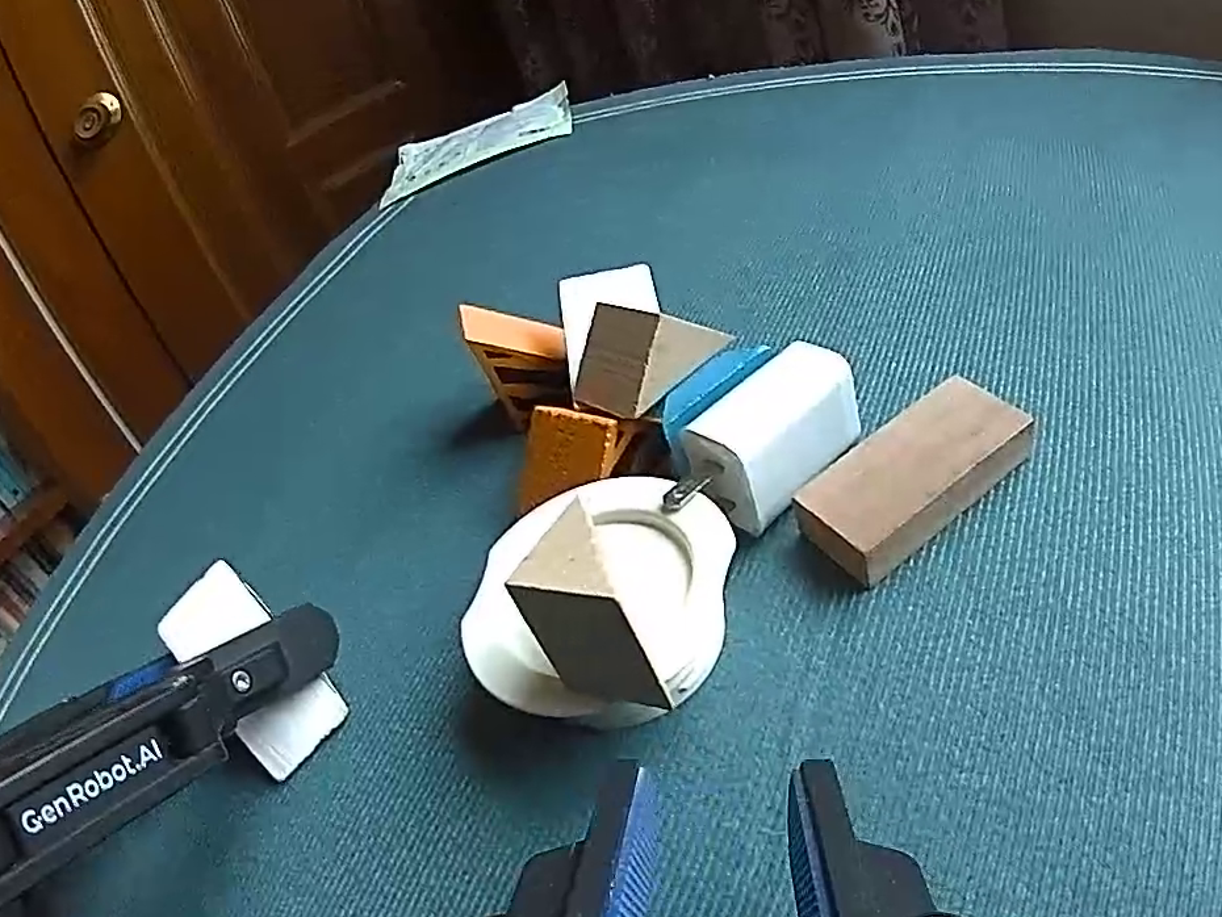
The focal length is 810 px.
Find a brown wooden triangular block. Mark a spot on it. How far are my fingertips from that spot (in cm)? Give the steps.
Where the fingertips would meet: at (734, 797), depth ≈ 12.9 cm
Brown wooden triangular block: at (639, 351), depth ≈ 20.0 cm
Forward = object depth - fingertip depth = 20.0 - 12.9 = 7.1 cm
Right of the fingertips ≈ -2.4 cm
Down from the fingertips ≈ -9.3 cm
Distance = √(forward² + right² + down²) = √(7.1² + (-2.4)² + (-9.3)²) = 11.9 cm
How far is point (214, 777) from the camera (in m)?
0.203
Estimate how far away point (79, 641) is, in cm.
27.3
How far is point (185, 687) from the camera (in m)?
0.131
